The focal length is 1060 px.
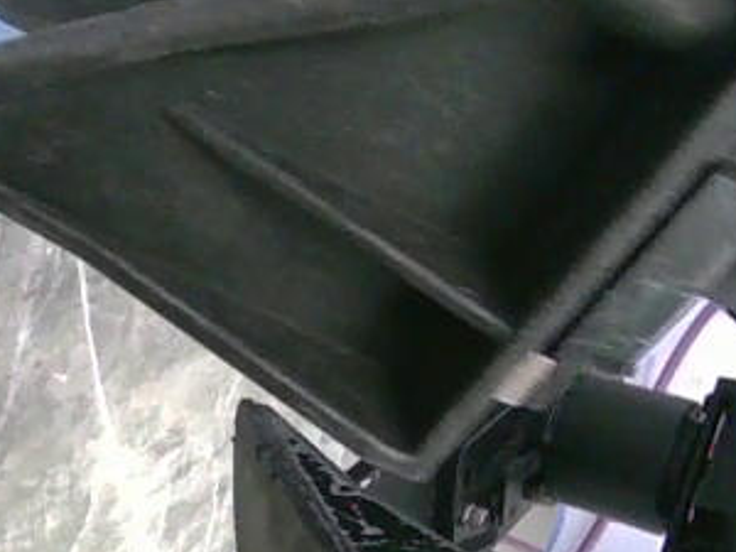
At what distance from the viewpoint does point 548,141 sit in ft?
0.426

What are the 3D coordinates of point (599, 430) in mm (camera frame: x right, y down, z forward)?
(98, 68, 500)

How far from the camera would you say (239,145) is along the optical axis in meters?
0.129

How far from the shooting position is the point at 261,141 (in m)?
0.129

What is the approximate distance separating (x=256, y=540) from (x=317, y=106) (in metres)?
0.051

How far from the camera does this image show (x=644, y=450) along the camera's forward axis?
0.490 m

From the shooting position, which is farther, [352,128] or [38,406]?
[38,406]

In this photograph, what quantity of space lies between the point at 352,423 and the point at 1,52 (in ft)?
0.210

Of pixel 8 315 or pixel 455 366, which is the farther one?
pixel 8 315

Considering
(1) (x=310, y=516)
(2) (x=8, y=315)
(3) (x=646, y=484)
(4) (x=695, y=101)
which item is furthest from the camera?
(3) (x=646, y=484)

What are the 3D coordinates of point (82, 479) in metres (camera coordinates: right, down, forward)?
(-0.073, 0.052, 0.262)

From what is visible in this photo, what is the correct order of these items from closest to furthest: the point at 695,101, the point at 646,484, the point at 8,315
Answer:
the point at 695,101 < the point at 8,315 < the point at 646,484

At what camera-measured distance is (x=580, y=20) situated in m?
0.123

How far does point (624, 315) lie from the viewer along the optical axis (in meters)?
0.134

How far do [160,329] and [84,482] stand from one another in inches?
1.77

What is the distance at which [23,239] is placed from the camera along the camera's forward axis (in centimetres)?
22.8

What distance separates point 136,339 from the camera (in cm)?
27.0

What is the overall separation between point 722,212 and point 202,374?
0.197 m

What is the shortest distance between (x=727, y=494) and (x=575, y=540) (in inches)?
3.47

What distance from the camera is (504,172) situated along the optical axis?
0.131 metres

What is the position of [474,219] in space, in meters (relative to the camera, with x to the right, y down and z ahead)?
(0.012, -0.007, 0.133)
